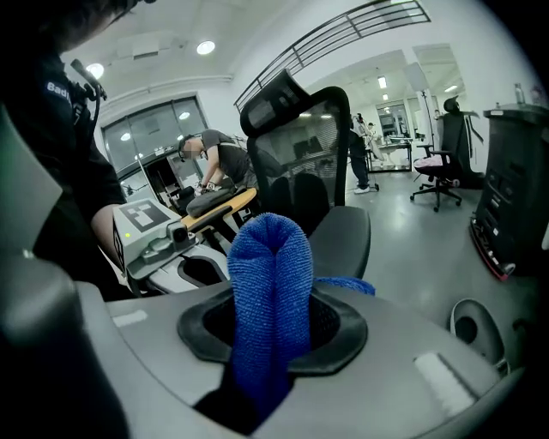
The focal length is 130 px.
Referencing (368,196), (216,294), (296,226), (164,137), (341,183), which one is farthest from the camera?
(164,137)

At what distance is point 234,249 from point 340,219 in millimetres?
185

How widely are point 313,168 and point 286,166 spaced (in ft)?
0.404

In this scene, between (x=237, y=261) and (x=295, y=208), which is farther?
(x=295, y=208)

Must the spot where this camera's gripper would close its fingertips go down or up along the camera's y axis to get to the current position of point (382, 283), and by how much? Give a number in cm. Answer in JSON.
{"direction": "down", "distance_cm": 44.7}

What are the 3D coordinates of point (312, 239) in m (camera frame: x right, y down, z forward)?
(0.057, 0.038, 0.186)

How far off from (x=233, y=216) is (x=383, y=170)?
3086mm

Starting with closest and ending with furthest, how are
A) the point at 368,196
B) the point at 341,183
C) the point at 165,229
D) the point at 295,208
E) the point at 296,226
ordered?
the point at 296,226 → the point at 165,229 → the point at 341,183 → the point at 295,208 → the point at 368,196

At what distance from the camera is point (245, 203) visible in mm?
903

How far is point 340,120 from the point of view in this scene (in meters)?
0.304

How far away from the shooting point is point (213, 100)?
11.904 feet

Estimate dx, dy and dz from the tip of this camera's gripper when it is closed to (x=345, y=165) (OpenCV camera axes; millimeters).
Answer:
(221, -199, 244)

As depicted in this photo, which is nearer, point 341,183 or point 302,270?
point 302,270

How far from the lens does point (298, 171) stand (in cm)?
48.5

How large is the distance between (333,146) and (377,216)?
56.49 inches

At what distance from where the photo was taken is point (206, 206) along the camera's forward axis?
100.8 cm

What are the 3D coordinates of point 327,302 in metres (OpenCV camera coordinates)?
(0.031, 0.051, 0.064)

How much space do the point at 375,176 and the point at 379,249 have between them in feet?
6.820

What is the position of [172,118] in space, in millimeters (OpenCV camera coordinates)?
(-3519, -3306, 3168)

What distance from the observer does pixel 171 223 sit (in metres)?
0.137

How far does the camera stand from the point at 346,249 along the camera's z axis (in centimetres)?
14.5

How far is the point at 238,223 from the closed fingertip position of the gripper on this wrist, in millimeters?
1319

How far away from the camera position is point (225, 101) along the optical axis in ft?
12.785

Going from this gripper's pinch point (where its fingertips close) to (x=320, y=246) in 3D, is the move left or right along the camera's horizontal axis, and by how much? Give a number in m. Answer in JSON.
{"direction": "right", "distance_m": 0.069}

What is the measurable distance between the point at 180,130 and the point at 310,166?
5252 millimetres

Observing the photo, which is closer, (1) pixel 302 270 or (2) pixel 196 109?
(1) pixel 302 270

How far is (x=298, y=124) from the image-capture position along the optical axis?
1.335 feet
